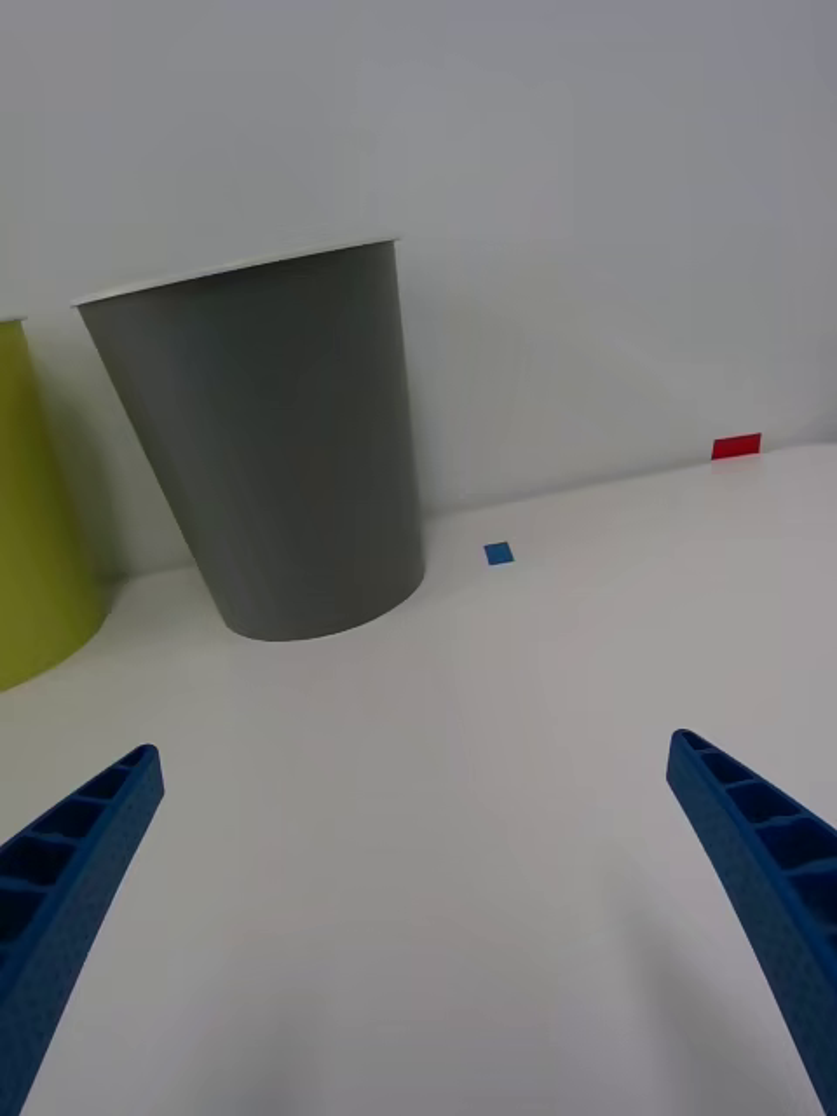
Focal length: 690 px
Depth check: which is nearer the camera, the white table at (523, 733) or the gray bin at (288, 454)?
a) the white table b) the gray bin
Answer: a)
Looking at the picture, what's the actual width of the gray bin at (288, 454)?
a) 3.3 in b) 1.6 in c) 6.6 in
Answer: c)
Can you tell how far the light green bin at (35, 523) is from the camera?
a) 11.4 in b) 18.2 in
Answer: b)
